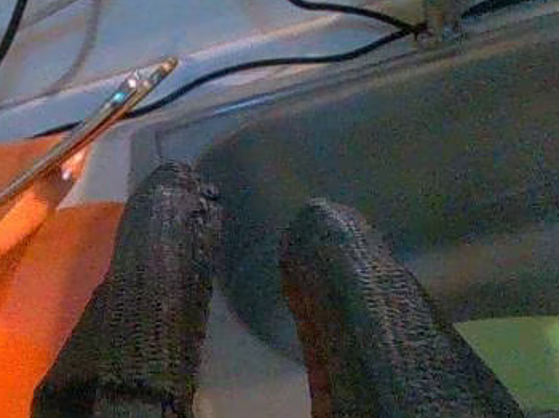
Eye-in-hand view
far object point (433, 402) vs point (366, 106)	Point (366, 106).
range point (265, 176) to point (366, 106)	3.8 in.
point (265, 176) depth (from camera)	18.4 in.
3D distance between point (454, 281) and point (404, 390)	19.1 in.
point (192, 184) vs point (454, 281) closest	Point (192, 184).
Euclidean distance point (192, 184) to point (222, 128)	14.5 in.
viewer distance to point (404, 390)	2.6 in.
